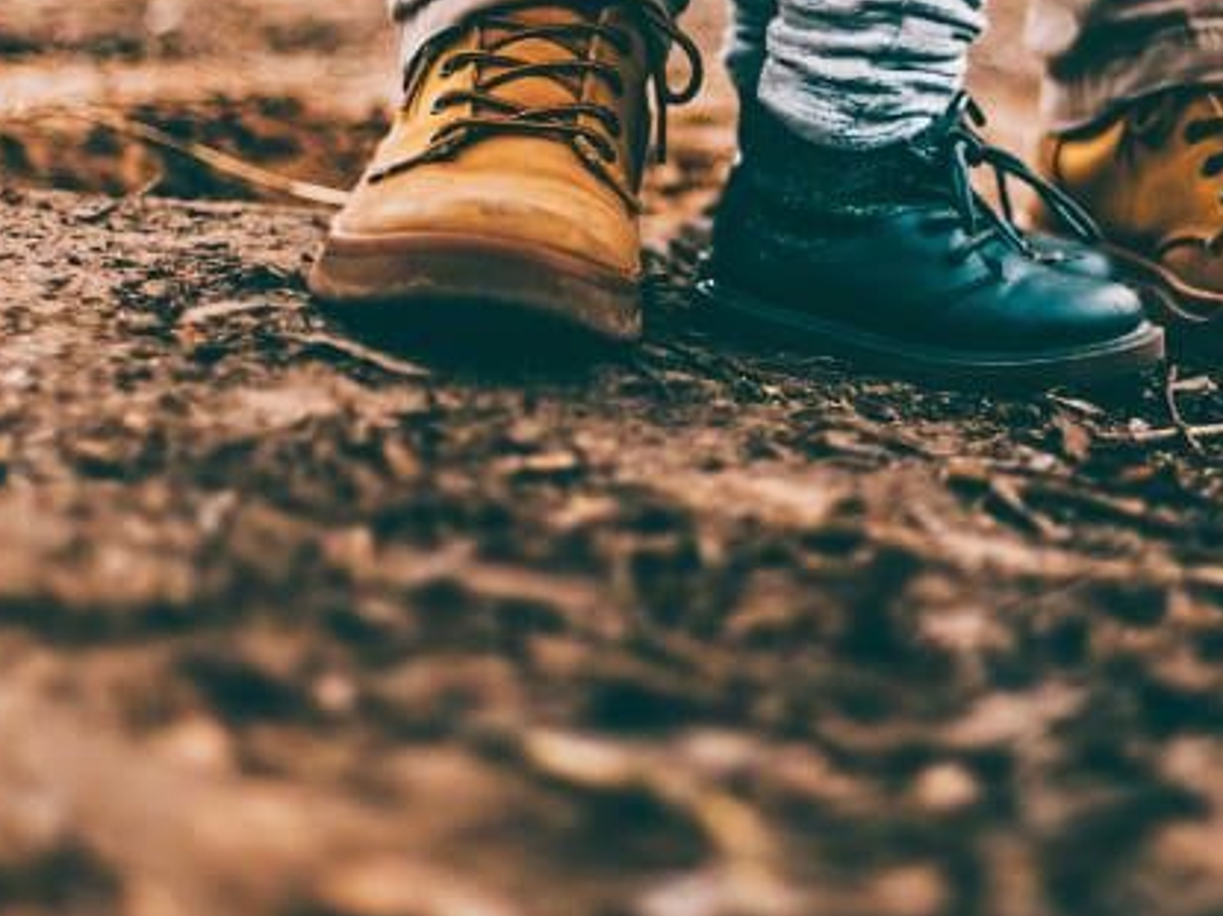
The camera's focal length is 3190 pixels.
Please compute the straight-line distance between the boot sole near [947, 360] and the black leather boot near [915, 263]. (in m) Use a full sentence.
The black leather boot near [915, 263] lies at a distance from the boot sole near [947, 360] of about 0.033 m.

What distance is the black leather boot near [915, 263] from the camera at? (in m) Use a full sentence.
Seen from the camera, the black leather boot near [915, 263] lies at a depth of 1.030 m.

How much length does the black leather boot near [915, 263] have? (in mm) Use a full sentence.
Measured along its longest side, the black leather boot near [915, 263] is about 152 mm.

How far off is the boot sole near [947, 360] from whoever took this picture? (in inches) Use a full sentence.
The distance between the lens and the boot sole near [947, 360] is 40.5 in.

